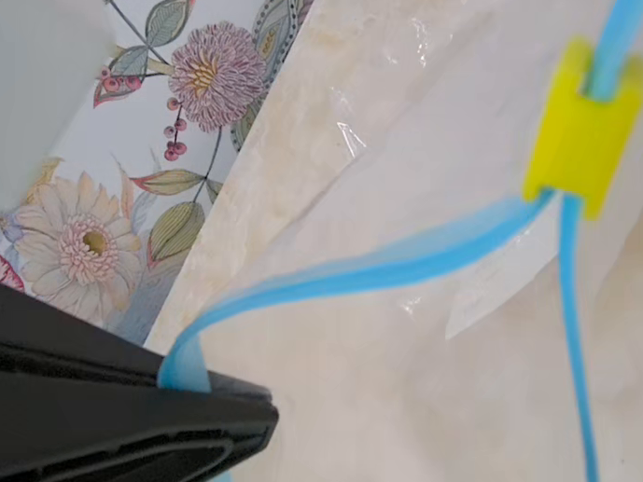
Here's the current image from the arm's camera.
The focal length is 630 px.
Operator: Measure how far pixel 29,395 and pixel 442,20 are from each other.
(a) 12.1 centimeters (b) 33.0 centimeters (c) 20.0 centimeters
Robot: b
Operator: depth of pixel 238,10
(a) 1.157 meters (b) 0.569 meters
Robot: b
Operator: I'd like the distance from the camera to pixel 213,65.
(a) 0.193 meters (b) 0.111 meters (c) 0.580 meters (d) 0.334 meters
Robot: c
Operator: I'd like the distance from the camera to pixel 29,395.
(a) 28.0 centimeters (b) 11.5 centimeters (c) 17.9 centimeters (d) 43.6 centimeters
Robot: b
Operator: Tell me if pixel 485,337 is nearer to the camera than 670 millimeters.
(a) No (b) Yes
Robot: b
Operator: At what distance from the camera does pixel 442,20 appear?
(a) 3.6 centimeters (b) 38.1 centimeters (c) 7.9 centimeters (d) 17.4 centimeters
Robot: b
